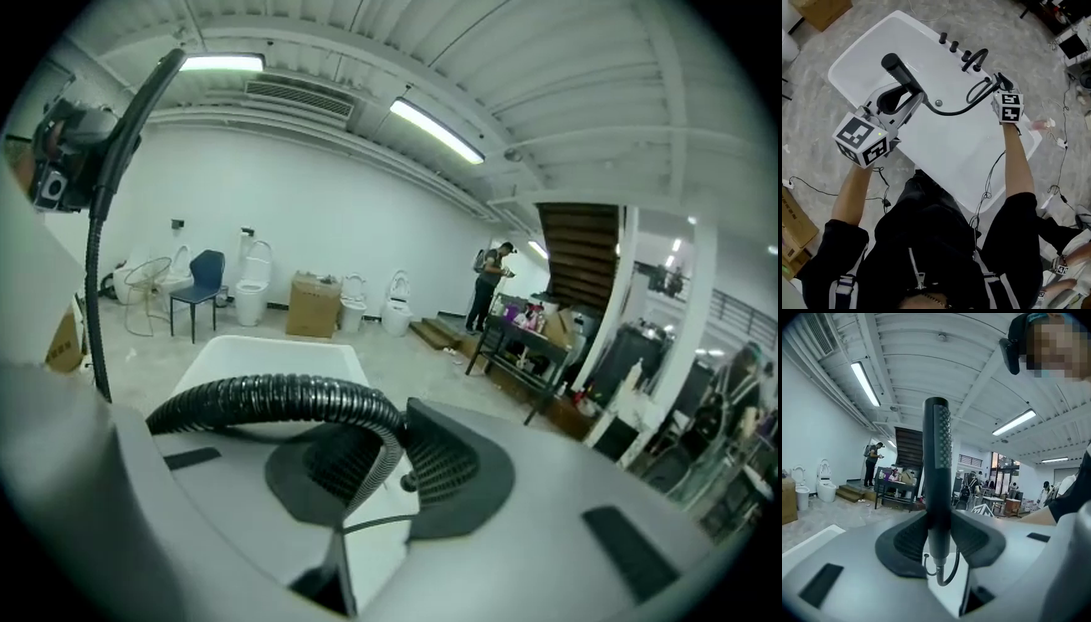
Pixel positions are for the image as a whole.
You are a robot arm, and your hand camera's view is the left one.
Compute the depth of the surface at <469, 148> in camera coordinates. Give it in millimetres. 1481 millimetres
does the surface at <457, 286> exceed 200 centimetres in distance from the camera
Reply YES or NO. YES
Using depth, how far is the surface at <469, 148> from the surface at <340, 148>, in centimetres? 175.3 centimetres
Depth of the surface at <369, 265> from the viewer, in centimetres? 294.6 centimetres
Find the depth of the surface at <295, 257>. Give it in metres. 2.489 metres
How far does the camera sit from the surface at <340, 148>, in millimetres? 2108 millimetres
